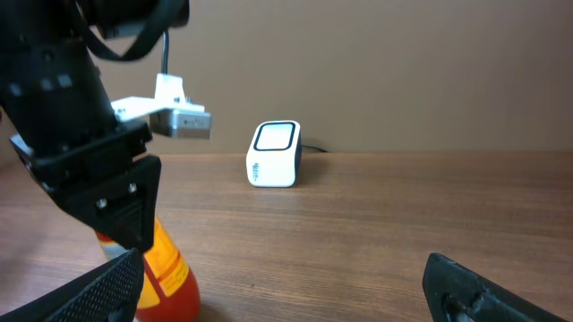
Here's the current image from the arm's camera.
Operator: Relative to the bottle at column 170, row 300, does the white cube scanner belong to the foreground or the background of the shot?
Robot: The background
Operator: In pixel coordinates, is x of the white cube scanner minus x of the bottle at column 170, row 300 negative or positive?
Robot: Positive
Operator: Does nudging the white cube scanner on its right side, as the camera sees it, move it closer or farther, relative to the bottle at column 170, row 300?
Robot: Closer
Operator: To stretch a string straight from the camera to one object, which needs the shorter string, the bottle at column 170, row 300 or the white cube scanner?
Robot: The bottle
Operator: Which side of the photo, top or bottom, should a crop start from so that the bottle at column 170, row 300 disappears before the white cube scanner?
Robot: Bottom
